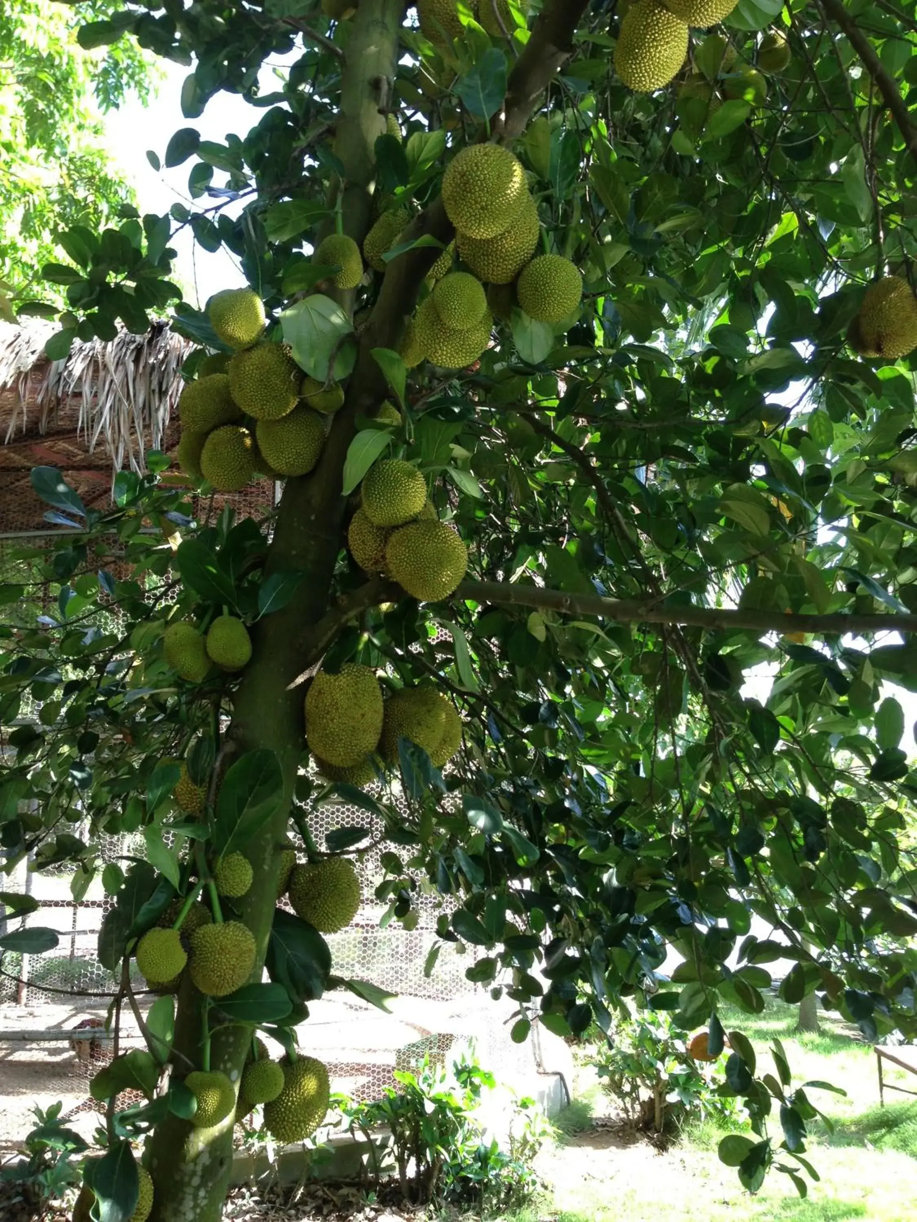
- Would you mind estimating how wide the green leaf near x=247, y=799 is (meters)?
- Close to 0.10 m.
- the spiky green fruit near x=484, y=190, width
Use meters.
- It measures about 0.15 m.
- How far away from the viewer does the spiky green fruit near x=484, y=190 sit (meters)?
- 2.39 m, roughly.
- The green leaf near x=247, y=799 — real length (meters)?
- Probably 0.19 m.
- I want to know how far the green leaf near x=247, y=799 is from the camera. Use meters.
- About 2.43 m.
